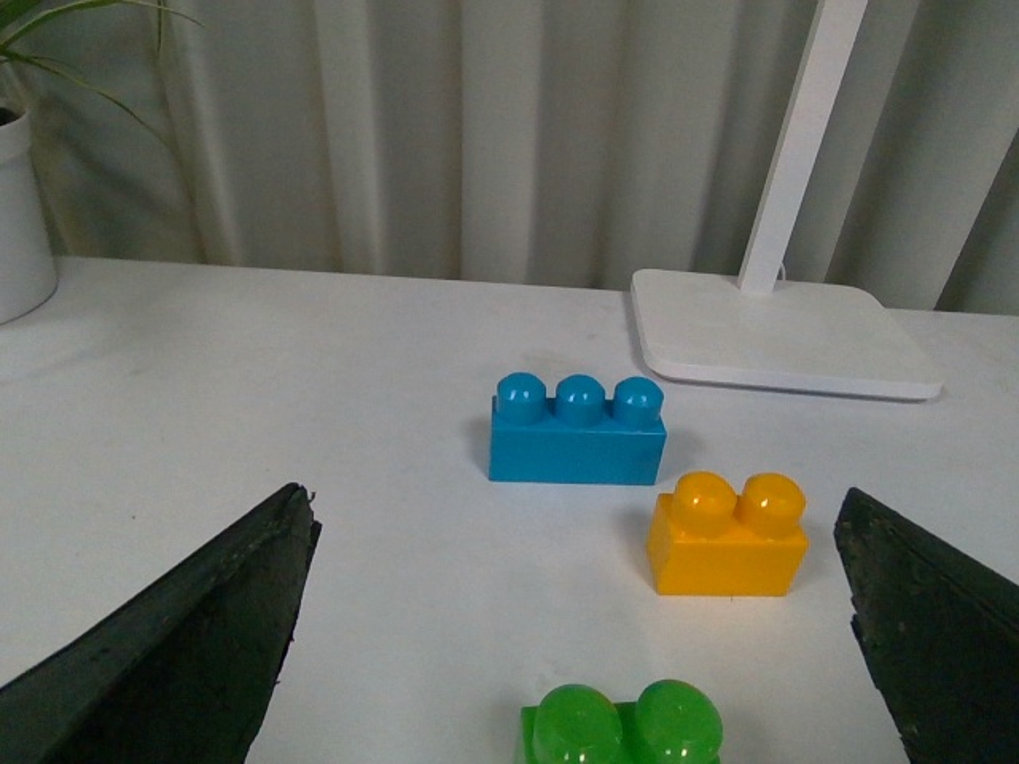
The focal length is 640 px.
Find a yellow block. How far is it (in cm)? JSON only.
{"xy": [731, 537], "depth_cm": 28.4}
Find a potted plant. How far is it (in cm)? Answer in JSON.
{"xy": [24, 209], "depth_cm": 46.8}
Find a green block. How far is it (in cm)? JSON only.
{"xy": [624, 731], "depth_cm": 20.6}
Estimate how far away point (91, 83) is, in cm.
55.2
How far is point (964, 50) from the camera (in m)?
0.51
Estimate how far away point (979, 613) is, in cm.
7.2
